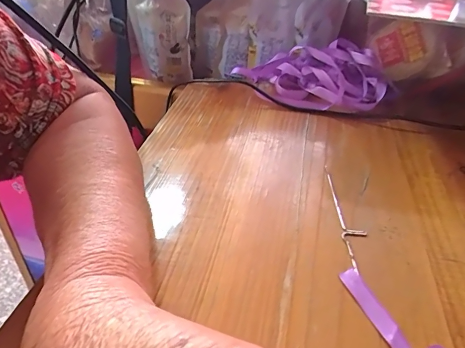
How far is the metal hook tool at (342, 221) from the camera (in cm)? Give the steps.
Edges: (325, 167), (358, 272)
Real size across the view ≈ 7.6 cm
Size in pixels = √((358 − 325)² + (272 − 167)²) = 110 px
Focal length ≈ 380 px
Depth = focal length × real size ÷ size in pixels = 380 × 7.6 ÷ 110 = 26.3 cm
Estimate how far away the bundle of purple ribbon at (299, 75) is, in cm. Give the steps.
Edges: (230, 74), (384, 79)
Real size across the view ≈ 17.2 cm
Size in pixels = √((384 − 230)² + (79 − 74)²) = 154 px
Depth = focal length × real size ÷ size in pixels = 380 × 17.2 ÷ 154 = 42.4 cm
